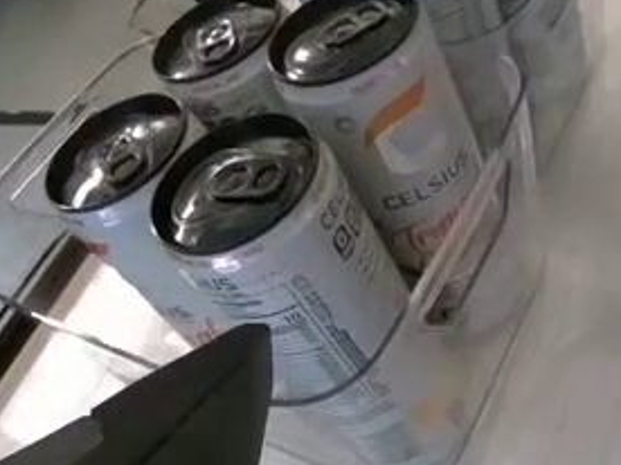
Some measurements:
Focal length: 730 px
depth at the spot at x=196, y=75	28 cm
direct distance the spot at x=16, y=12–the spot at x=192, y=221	386 cm
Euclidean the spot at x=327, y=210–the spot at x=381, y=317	5 cm
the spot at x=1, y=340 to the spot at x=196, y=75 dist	28 cm
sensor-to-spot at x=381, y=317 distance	24 cm
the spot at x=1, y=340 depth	48 cm
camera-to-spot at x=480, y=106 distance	30 cm
